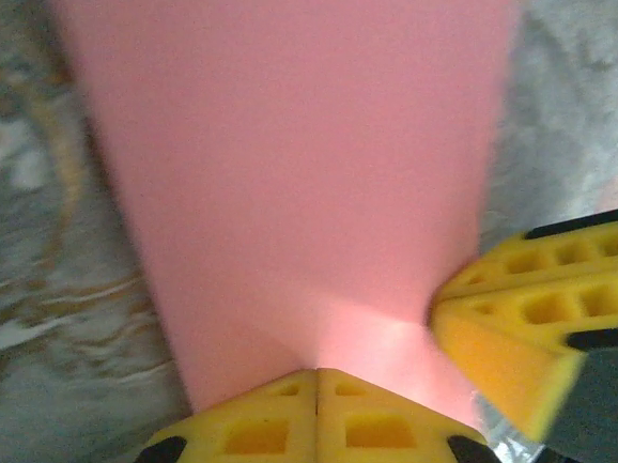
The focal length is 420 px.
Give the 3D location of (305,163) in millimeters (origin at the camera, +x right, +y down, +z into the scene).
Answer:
(-1, -12, 77)

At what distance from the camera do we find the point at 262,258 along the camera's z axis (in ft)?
0.253

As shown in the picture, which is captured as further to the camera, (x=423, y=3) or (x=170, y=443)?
(x=423, y=3)

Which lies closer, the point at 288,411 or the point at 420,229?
the point at 288,411

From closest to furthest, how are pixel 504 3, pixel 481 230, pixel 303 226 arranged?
pixel 303 226 < pixel 504 3 < pixel 481 230

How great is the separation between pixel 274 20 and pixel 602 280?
0.319 ft

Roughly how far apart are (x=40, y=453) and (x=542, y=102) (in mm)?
156

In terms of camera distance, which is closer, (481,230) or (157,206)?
(157,206)

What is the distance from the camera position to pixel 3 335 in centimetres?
5.3

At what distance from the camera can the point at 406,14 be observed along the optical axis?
0.271ft

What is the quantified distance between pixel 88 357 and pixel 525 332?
9.3cm

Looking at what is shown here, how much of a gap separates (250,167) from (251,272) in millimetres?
19

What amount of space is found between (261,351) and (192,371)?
0.015m

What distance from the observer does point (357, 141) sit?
0.276 feet

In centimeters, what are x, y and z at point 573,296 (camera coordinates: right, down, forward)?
(6.6, 1.6, 10.4)

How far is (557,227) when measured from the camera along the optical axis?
0.418 feet

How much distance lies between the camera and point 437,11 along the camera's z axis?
88 mm

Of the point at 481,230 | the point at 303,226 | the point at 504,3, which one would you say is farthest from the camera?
the point at 481,230

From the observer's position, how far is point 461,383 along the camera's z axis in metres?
0.163

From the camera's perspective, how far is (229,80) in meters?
0.062

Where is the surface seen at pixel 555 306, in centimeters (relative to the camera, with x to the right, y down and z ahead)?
(6.3, 1.9, 10.6)

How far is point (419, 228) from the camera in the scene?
109mm

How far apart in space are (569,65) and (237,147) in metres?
0.129
